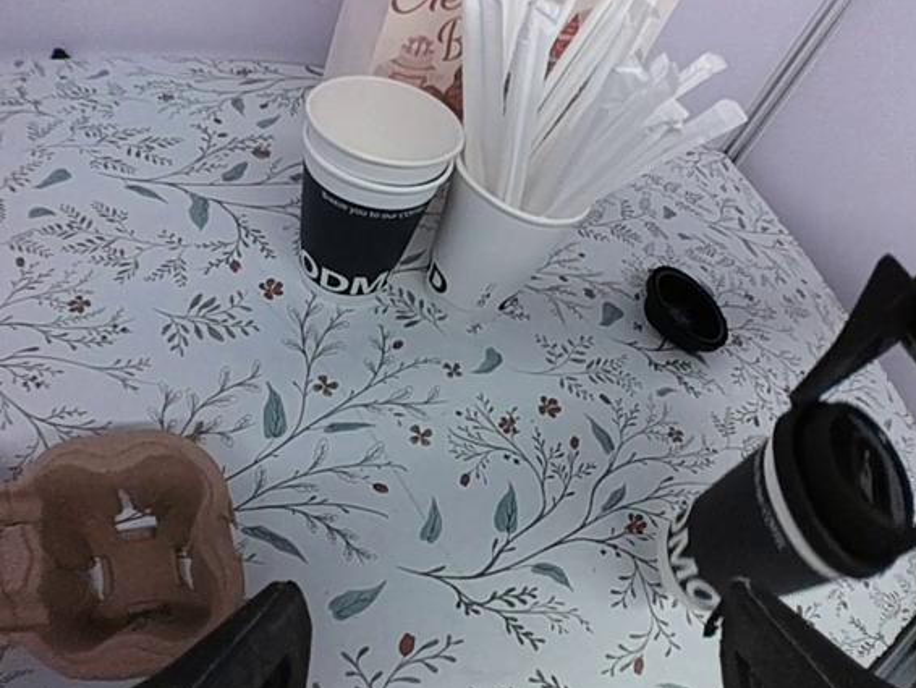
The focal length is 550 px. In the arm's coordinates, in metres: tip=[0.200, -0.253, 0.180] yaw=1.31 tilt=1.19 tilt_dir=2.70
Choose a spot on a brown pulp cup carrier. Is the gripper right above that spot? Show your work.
Brown pulp cup carrier: pixel (120, 564)
Spot straight below the gripper: (359, 678)
Error right in the image ≈ -0.121 m
Error up in the image ≈ 0.028 m
Image right, in the arm's axes = (cos(yaw), sin(yaw)) = (cos(1.31), sin(1.31)) = (0.258, 0.966)
Image up, in the arm's axes = (-sin(yaw), cos(yaw)) = (-0.966, 0.258)
Move = error right · image right + error up · image up = -0.121 · (0.258, 0.966) + 0.028 · (-0.966, 0.258) = (-0.058, -0.110) m
Target = tip + move = (0.200, -0.253) + (-0.058, -0.110) = (0.142, -0.363) m
Length of the move = √((-0.058)² + (-0.110)²) = 0.124 m
Lined up (within 0.02 m)? 0.124 ≥ 0.02, so no
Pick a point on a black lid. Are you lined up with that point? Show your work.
Black lid: pixel (682, 310)
Spot straight below the gripper: (359, 678)
Error right in the image ≈ 0.241 m
Error up in the image ≈ 0.313 m
Image right, in the arm's axes = (cos(yaw), sin(yaw)) = (cos(1.31), sin(1.31)) = (0.258, 0.966)
Image up, in the arm's axes = (-sin(yaw), cos(yaw)) = (-0.966, 0.258)
Move = error right · image right + error up · image up = 0.241 · (0.258, 0.966) + 0.313 · (-0.966, 0.258) = (-0.240, 0.314) m
Target = tip + move = (0.200, -0.253) + (-0.240, 0.314) = (-0.040, 0.061) m
Length of the move = √((-0.240)² + 0.314²) = 0.395 m
Lined up (within 0.02 m)? 0.395 ≥ 0.02, so no
